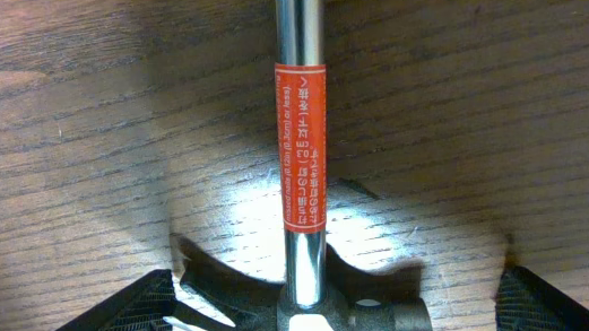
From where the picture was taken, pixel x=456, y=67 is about 75 mm away.
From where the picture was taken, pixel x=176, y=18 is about 78 mm away.
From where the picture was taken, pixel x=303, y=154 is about 75 mm away.
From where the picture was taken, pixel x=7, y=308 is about 117 mm away.
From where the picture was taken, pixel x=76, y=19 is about 80 mm away.
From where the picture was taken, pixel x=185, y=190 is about 94 mm away.
